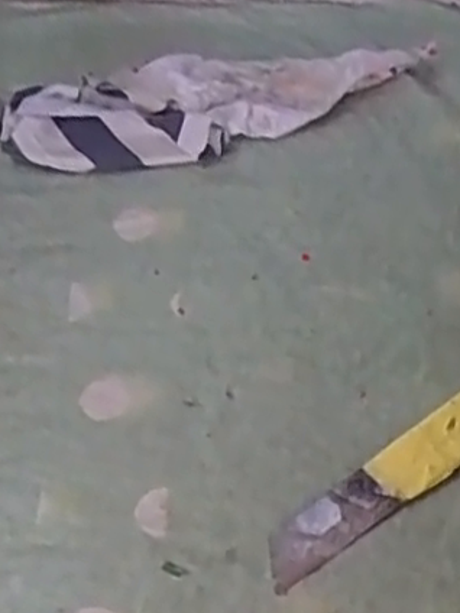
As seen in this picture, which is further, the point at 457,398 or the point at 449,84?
the point at 449,84

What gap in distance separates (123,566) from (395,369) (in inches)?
4.56

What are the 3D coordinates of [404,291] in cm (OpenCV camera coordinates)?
(6.6, -0.6, 34.7)

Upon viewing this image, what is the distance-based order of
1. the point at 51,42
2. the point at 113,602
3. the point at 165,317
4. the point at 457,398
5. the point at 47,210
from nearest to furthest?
the point at 113,602, the point at 457,398, the point at 165,317, the point at 47,210, the point at 51,42

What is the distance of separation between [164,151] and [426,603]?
0.214 m

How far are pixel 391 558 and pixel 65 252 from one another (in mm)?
175

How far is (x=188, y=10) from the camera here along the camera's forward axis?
0.456 meters

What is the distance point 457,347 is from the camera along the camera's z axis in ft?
1.085

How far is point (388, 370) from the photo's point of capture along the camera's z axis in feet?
1.073

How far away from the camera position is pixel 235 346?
0.338 meters

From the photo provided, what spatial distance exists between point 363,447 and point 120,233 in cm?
13.5

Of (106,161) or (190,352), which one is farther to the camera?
(106,161)

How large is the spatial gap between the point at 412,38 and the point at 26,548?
28.1 cm

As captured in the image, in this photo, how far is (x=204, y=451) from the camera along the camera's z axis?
0.313m

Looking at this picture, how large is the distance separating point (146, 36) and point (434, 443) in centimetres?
24.4

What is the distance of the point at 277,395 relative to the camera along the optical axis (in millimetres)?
324

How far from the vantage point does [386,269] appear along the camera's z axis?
13.99 inches

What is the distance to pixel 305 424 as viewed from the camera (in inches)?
12.43

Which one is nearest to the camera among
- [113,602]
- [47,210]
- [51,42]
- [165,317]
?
[113,602]

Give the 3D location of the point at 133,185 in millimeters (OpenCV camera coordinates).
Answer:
(-39, -49, 390)

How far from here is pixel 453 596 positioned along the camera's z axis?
27.6cm

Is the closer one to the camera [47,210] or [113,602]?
[113,602]

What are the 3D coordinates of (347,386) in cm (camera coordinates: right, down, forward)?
(4.2, 2.8, 32.4)
